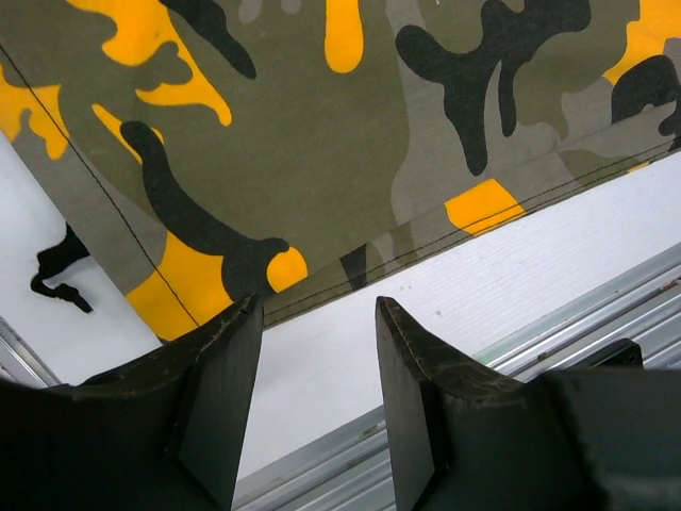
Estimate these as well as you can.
> Point to the cloth. Format: JSON
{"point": [350, 138]}
> checking depth order, the spot at 152,84 or the spot at 442,157 nearer the camera? Format: JSON
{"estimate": "spot at 152,84"}
